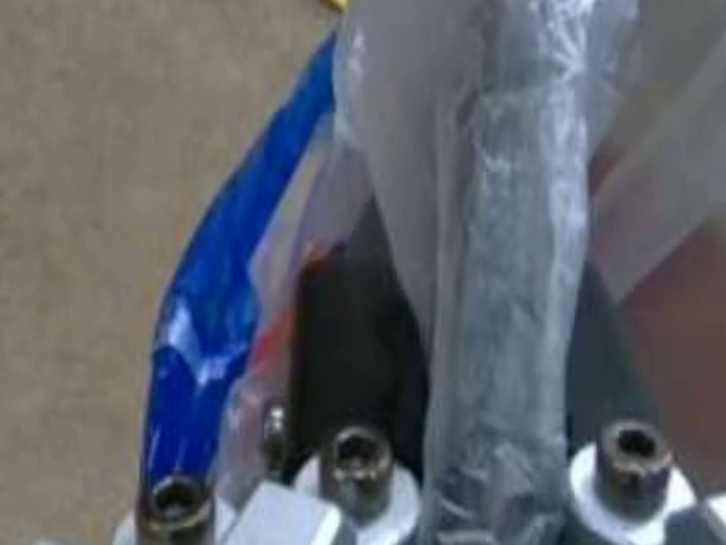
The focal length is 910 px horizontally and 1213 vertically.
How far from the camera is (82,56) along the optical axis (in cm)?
61.8

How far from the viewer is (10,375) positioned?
0.51 metres

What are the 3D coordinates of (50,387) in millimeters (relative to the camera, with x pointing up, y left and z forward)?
(-49, 178, 513)

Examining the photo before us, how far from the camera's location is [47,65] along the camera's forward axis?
60.3cm

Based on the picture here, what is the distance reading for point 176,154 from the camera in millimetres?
616

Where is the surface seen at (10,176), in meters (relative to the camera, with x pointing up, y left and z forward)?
(0.045, 0.220, 0.558)

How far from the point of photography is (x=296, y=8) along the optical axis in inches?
28.46

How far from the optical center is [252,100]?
0.66m

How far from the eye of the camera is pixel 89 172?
58.2 centimetres

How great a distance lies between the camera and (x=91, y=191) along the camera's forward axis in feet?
1.90

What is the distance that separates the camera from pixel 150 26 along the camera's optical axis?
65.3cm
